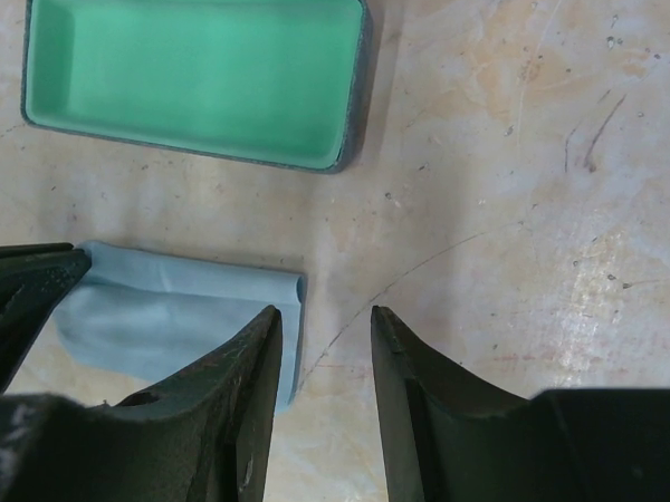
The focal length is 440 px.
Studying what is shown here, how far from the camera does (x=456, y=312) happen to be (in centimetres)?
17.1

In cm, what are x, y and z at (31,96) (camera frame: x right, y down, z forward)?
(-14.3, -7.3, 20.5)

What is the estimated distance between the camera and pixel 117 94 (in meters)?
0.208

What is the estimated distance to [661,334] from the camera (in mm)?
150

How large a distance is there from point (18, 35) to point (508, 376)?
28.5 centimetres

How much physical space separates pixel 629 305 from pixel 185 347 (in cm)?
18.6

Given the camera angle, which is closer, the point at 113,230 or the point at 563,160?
the point at 563,160

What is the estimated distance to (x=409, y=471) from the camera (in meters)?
0.078

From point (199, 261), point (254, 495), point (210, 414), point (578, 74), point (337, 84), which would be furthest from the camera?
point (199, 261)

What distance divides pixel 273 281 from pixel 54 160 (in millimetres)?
136

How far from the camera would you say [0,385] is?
18.5cm

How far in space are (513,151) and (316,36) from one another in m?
0.090

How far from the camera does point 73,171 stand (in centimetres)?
22.1

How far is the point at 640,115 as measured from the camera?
0.481 ft

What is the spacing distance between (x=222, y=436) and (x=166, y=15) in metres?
0.195

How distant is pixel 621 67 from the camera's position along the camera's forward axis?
0.147 metres

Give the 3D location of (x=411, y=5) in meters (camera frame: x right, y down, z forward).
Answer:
(0.029, -0.094, 0.166)

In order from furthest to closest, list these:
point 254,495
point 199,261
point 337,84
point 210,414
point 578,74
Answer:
1. point 199,261
2. point 337,84
3. point 578,74
4. point 254,495
5. point 210,414

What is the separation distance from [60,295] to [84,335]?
0.028 metres

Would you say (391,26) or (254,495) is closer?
(254,495)

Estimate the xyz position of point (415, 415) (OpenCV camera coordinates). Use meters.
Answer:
(0.014, 0.028, 0.073)

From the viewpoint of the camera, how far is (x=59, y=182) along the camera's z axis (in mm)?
225
